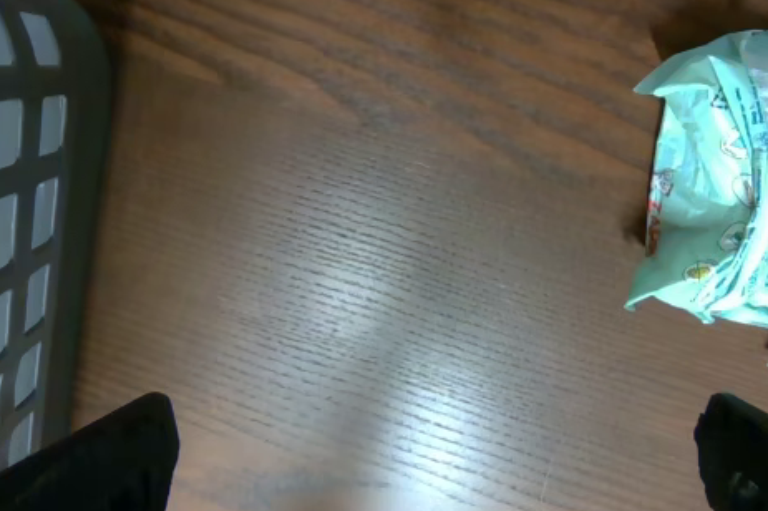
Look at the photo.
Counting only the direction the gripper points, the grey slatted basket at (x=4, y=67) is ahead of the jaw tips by 9.4 cm.
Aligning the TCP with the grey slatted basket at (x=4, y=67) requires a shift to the left.
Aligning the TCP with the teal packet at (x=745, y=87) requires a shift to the right.
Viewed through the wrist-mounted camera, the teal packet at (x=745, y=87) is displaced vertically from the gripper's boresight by 3.7 cm up.
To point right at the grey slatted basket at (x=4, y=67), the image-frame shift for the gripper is up.
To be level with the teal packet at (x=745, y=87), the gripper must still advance 11.5 cm.
